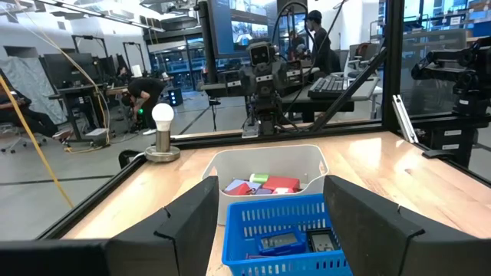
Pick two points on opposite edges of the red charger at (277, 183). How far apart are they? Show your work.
Actual size ≈ 6.1 cm
Opposite edges: (265, 183), (299, 184)
Apparent size = √((299 − 265)² + (184 − 183)²) = 34 px
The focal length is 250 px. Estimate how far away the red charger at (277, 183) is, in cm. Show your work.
Depth = focal length × actual size / apparent size = 250 × 6.1 / 34 = 44.9 cm
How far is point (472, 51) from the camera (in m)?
0.658
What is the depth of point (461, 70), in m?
0.692
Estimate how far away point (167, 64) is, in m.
4.874
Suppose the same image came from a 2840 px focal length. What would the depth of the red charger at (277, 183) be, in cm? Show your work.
Depth = focal length × actual size / apparent size = 2840 × 6.1 / 34 = 509.5 cm
